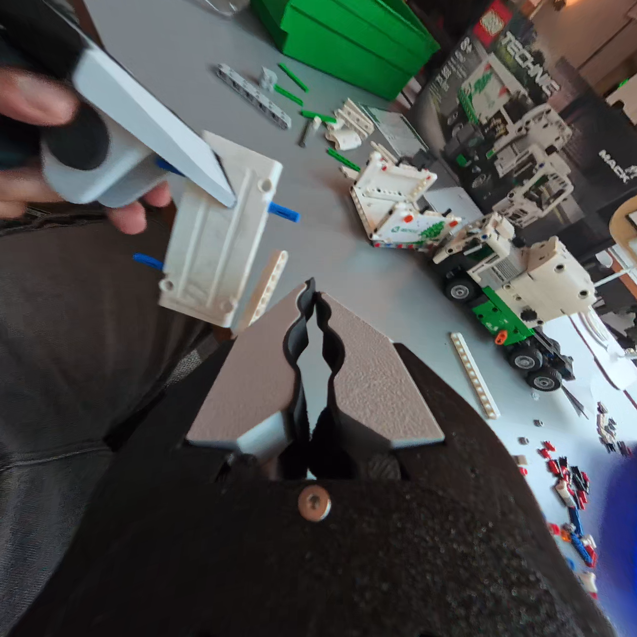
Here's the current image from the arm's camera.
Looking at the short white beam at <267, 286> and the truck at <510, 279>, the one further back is the truck.
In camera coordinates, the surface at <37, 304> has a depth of 0.245 metres.
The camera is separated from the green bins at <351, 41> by 0.398 metres.
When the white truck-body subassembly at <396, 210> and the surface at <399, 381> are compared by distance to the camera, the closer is the surface at <399, 381>.
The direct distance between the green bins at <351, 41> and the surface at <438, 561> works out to 0.576 metres.
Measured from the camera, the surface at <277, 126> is 0.293 metres away.
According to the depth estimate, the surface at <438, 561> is 0.043 metres from the camera.
